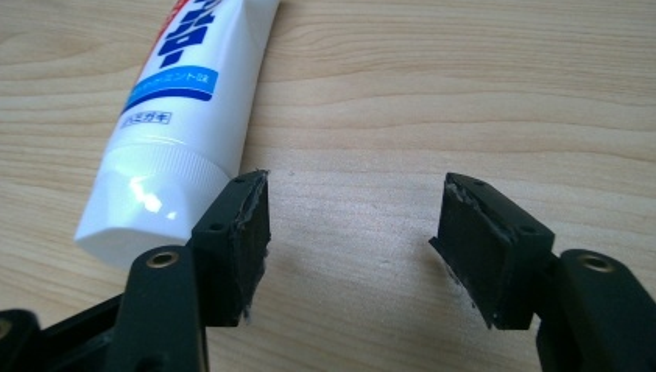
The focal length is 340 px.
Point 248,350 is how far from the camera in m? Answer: around 0.102 m
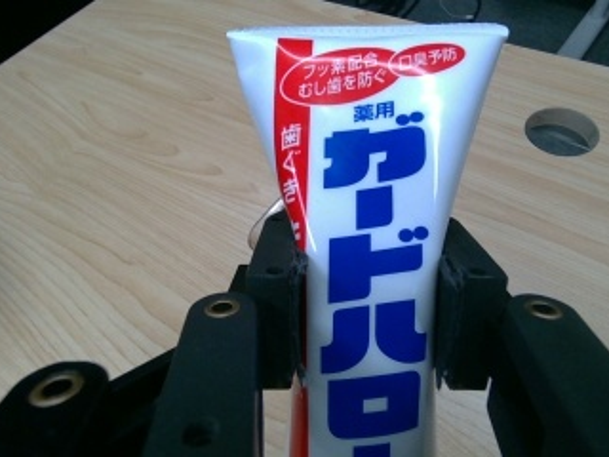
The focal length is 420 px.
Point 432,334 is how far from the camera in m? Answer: around 0.084 m
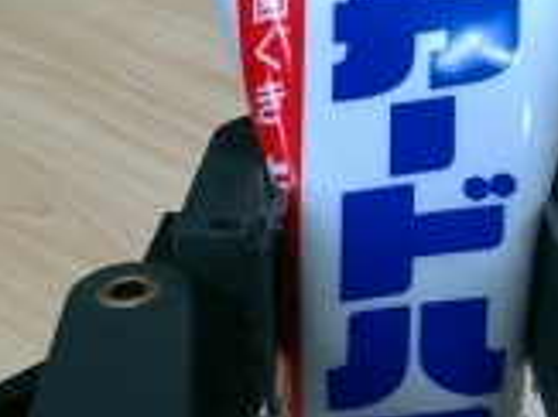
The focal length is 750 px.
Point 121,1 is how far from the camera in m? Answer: around 0.406 m
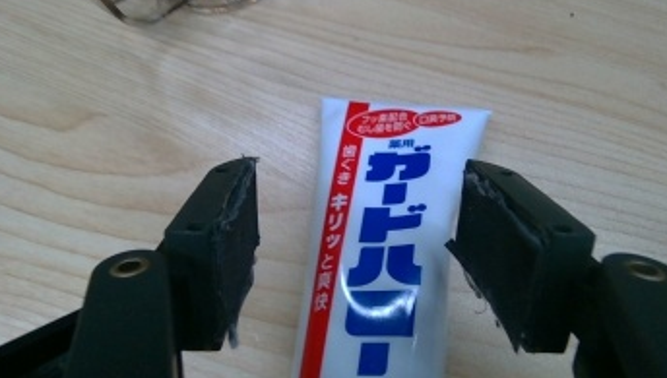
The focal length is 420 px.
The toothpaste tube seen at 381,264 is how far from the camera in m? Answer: around 0.117 m
